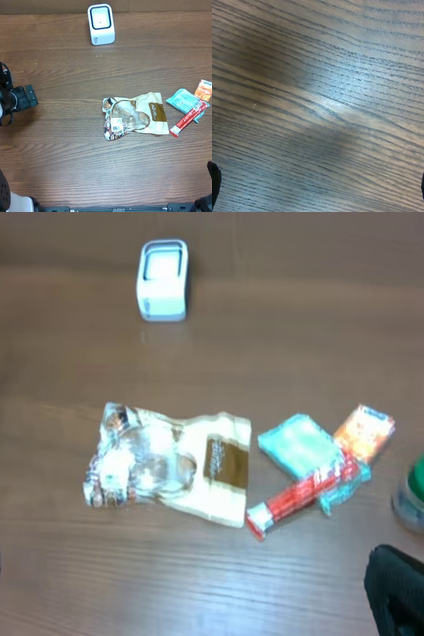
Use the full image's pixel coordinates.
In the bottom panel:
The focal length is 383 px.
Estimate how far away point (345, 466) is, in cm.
47.4
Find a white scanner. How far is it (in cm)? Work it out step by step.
Pixel: (162, 279)
Opposite edges: (162, 241), (162, 322)
Size in the image = 322 − 241 = 81 px
True size ≈ 15.0 cm
Distance from the camera = focal length × true size ÷ size in the image = 383 × 15.0 ÷ 81 = 70.9 cm
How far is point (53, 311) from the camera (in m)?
0.800
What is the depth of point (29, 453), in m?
0.599
